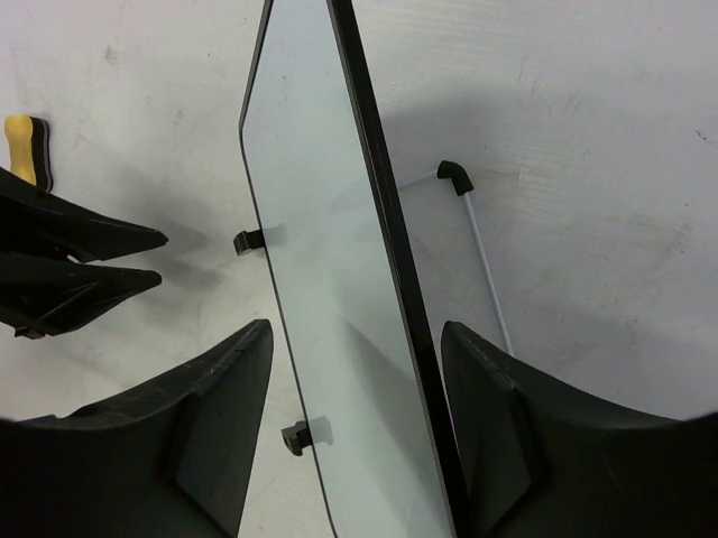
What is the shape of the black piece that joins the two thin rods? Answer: It is bent at an angle, like an elbow.
How far into the scene is the point at (x=181, y=158), counting from the camera? A rough figure will do. Don't use digits. Answer: three hundred sixty-four millimetres
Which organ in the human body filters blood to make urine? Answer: The kidney
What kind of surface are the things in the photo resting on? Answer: A scuffed, whitish flat surface
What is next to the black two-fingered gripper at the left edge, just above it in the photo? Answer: A yellow and black object like an eraser
checking depth order, the black elbow seen at (x=454, y=173) or the point at (x=472, y=479) nearer the camera? Answer: the point at (x=472, y=479)
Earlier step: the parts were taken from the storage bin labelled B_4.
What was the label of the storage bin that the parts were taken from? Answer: B_4
